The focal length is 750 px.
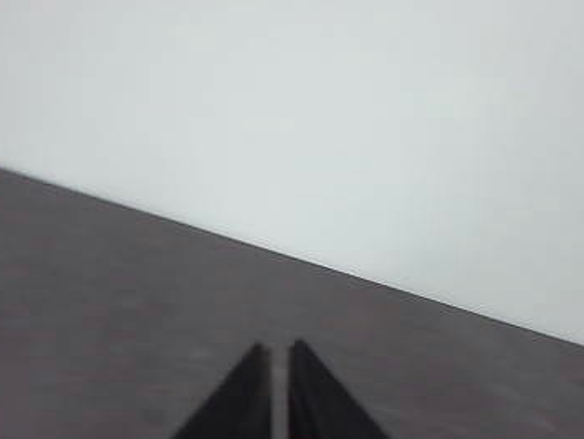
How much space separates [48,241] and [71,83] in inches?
5.94

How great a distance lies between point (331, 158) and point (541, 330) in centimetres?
34.1

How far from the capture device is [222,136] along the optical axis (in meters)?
0.740

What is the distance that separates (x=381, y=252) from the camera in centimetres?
82.1

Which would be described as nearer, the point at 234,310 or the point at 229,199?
the point at 234,310

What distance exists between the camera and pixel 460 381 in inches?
28.99

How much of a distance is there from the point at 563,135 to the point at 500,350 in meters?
0.241

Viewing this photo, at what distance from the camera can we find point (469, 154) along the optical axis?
767 mm

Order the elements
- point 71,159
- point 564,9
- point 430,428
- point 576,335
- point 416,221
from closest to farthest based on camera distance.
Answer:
1. point 430,428
2. point 564,9
3. point 71,159
4. point 416,221
5. point 576,335

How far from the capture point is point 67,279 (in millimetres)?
635

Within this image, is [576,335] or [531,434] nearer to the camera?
[531,434]

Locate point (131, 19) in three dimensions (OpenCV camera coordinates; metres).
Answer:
(-0.146, -0.183, 0.676)

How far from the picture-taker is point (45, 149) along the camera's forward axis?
2.410 ft

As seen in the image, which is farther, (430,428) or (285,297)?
(285,297)

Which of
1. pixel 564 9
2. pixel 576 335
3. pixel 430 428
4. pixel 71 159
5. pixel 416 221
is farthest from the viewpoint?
pixel 576 335

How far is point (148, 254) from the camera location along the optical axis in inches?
28.27

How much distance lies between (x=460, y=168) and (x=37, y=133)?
16.76 inches

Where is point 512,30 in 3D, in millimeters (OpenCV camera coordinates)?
(207, -178, 704)

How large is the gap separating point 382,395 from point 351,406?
585mm

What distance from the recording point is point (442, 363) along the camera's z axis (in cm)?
75.6

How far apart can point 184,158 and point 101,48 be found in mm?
133

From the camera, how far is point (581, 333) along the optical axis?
0.897 m

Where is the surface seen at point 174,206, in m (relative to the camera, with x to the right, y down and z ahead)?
(-0.122, -0.014, 0.776)
